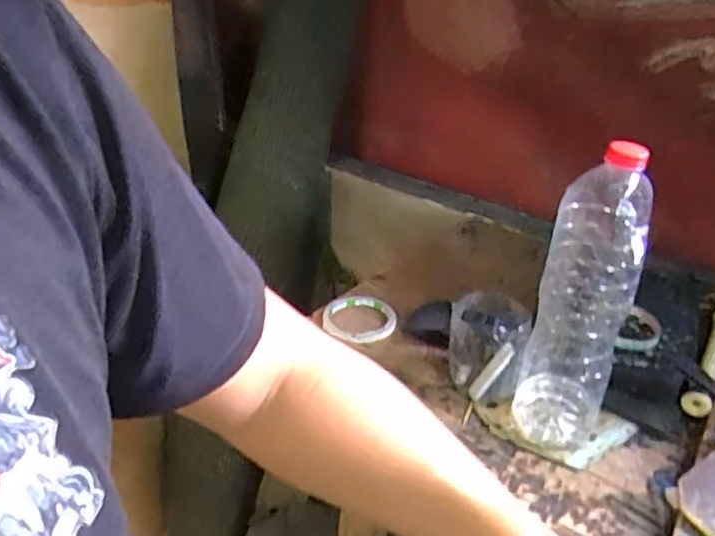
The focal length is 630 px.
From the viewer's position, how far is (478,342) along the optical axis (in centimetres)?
69.3

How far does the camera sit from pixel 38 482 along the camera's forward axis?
178mm

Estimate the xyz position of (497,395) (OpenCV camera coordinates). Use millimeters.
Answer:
(158, 144, 708)

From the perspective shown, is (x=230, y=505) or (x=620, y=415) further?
(x=230, y=505)

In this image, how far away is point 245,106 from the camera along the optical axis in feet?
4.37

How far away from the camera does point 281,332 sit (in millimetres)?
382

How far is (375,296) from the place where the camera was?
2.925ft

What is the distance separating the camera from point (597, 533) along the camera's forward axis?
0.58 m

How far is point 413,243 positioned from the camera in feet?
3.81

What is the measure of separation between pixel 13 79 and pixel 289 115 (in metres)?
1.09

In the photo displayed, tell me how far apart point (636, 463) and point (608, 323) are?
0.616 ft

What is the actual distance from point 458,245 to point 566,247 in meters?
0.49

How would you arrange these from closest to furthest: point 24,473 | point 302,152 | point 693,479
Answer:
point 24,473, point 693,479, point 302,152

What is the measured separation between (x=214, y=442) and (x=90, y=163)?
3.640ft

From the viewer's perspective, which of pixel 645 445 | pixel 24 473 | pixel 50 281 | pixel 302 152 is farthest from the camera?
pixel 302 152

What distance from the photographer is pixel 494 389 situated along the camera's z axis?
27.73 inches

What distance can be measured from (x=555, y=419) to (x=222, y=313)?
0.47m

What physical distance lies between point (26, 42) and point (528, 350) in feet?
1.93

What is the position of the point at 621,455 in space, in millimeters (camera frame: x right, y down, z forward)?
(281, 199, 667)

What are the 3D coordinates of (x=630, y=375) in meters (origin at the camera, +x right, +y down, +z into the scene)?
(0.312, 0.123, 0.717)

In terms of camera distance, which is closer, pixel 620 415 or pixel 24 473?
pixel 24 473

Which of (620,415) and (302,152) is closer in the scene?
(620,415)

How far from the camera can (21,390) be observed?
6.89 inches
